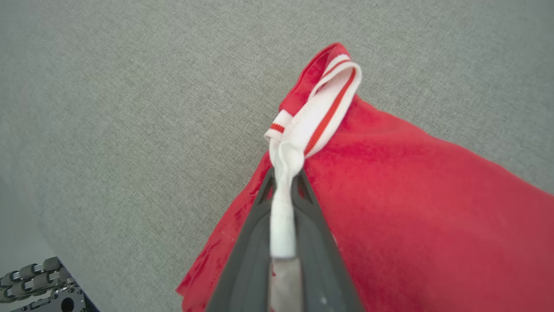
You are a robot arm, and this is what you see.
[request] Can you tell how much farther the camera is from the point at <104, 14> than from the point at <125, 253> (centimetres)? Format: JSON
[reply] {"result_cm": 5}
[request] What depth does the camera see the point at <154, 126> at (centimetres)? Format: JSON
[reply] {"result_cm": 17}
[request] how far away is the point at <125, 253> from the point at <458, 112>
(Unit: centimetres) Format: JSON
[reply] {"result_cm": 26}
